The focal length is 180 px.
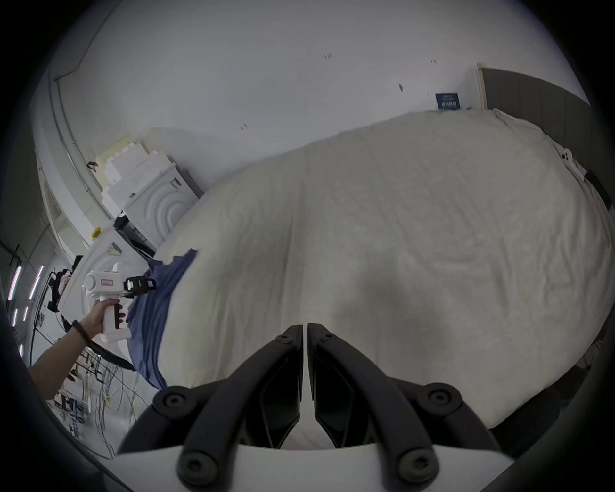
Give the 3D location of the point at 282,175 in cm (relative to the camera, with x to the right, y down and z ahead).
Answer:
(-9.5, -27.3, 66.5)

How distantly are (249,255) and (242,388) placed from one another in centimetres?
36.9

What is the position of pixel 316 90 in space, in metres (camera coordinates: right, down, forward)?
(0.050, -0.882, 0.781)

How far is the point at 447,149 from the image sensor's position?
1.257 feet

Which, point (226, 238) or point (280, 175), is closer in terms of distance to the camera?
point (226, 238)

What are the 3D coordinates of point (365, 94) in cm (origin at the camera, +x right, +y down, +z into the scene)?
(32.6, -86.3, 76.1)

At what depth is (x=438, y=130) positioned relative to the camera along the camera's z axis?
0.484 metres

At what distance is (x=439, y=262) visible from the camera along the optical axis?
0.219 meters

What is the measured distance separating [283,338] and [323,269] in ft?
0.698

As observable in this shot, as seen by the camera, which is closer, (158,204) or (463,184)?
(463,184)

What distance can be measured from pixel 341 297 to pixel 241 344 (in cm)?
17.7

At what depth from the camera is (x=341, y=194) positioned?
418mm

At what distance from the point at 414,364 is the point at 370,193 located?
33.8 centimetres

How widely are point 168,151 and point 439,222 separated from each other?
1753mm

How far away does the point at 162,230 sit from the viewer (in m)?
0.918

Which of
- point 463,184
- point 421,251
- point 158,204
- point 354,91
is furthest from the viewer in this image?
point 158,204

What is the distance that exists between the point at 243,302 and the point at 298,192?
335 millimetres

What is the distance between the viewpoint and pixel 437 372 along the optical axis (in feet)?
0.444

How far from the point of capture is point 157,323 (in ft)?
1.181

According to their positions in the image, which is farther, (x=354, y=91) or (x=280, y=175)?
(x=354, y=91)

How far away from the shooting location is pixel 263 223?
467 mm

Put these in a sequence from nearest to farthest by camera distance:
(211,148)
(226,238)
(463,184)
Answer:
1. (463,184)
2. (226,238)
3. (211,148)

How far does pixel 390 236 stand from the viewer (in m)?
0.285
